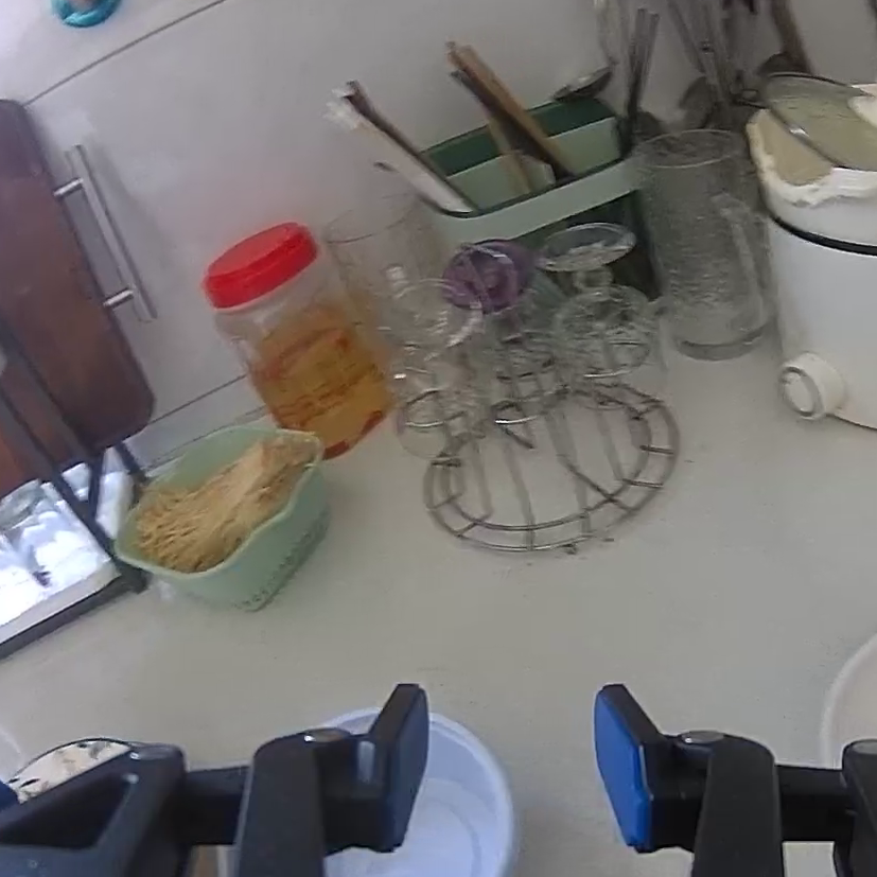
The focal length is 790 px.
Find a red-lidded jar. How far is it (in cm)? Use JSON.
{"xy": [274, 292], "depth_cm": 52.7}
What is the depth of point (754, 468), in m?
0.460
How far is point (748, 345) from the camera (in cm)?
54.3
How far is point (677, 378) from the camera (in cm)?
54.8
